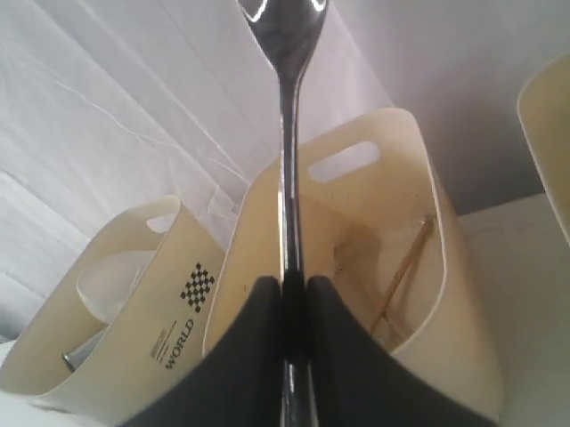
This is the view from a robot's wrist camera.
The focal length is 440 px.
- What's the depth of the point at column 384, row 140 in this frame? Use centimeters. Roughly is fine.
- approx. 43 cm
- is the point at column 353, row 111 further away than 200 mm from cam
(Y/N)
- Y
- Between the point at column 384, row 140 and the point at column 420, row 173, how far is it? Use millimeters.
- approx. 48 mm
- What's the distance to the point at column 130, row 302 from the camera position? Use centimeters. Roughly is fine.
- approx. 41 cm
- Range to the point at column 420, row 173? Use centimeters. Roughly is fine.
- approx. 43 cm
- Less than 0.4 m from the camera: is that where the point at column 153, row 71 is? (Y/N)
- N
